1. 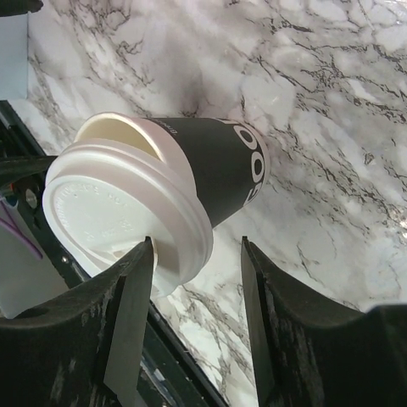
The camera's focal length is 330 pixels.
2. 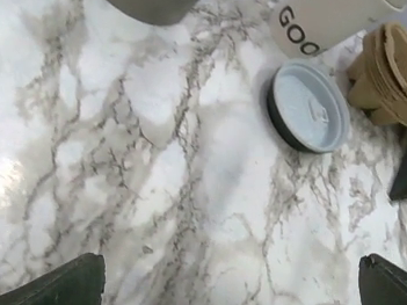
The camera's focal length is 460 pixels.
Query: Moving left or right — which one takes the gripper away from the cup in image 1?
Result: Right.
